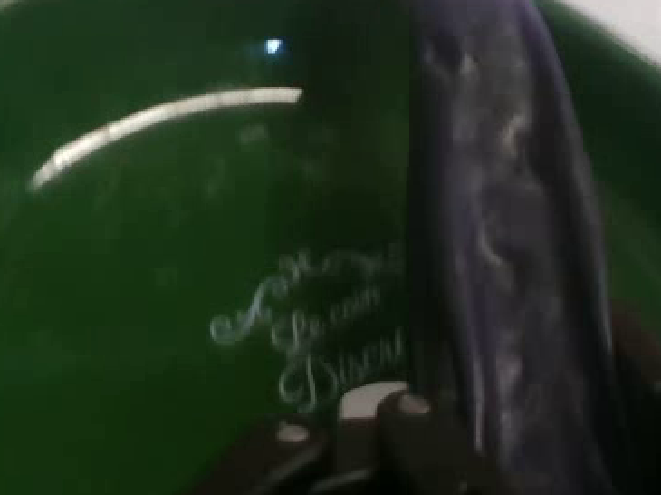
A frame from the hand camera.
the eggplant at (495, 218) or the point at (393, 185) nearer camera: the eggplant at (495, 218)
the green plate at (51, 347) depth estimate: 22.6 centimetres
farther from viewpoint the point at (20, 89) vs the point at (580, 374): the point at (20, 89)
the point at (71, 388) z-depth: 22.3 centimetres
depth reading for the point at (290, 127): 27.3 centimetres
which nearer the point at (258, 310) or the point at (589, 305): the point at (589, 305)
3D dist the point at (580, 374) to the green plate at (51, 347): 11.2 centimetres
